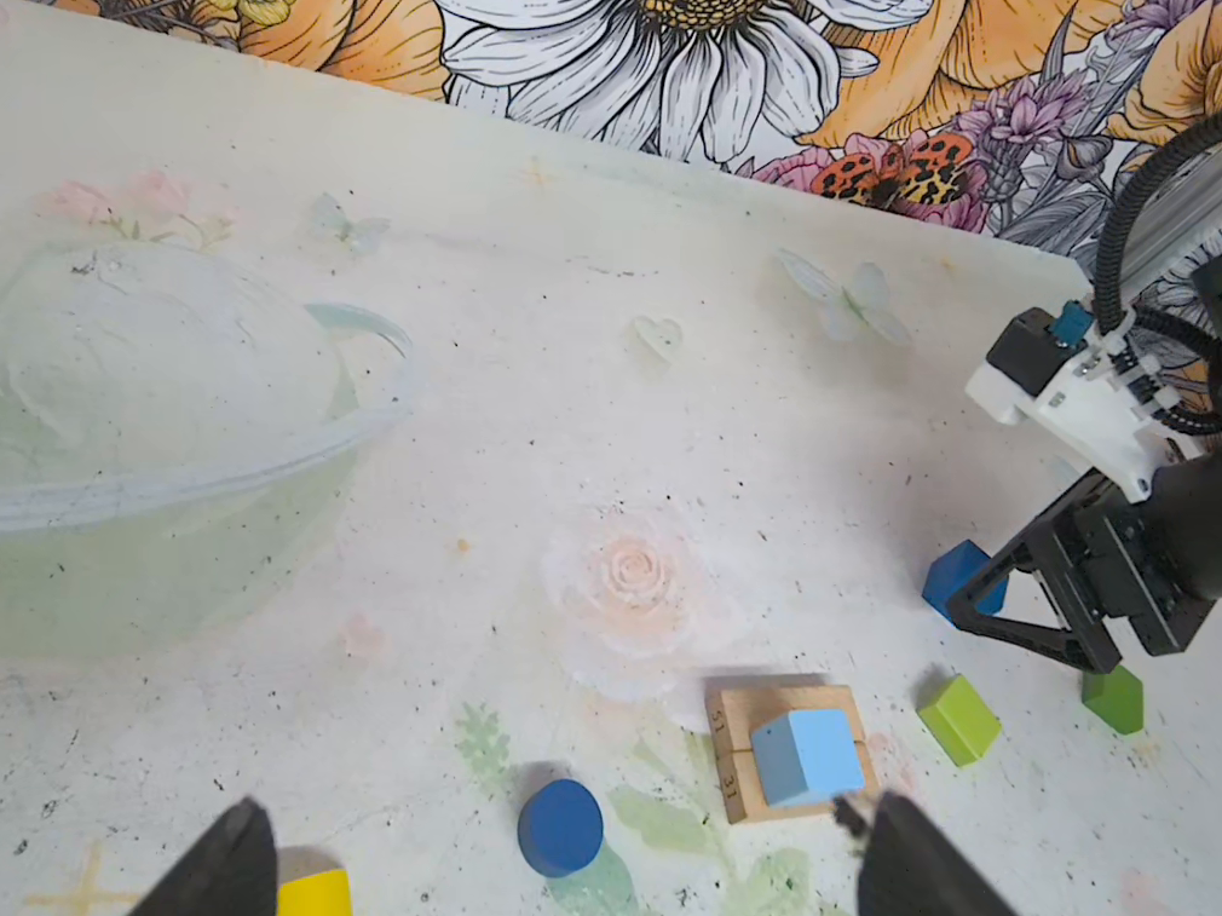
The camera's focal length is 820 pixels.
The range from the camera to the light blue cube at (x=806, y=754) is 330 mm.
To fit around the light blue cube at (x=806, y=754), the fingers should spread 43 mm.
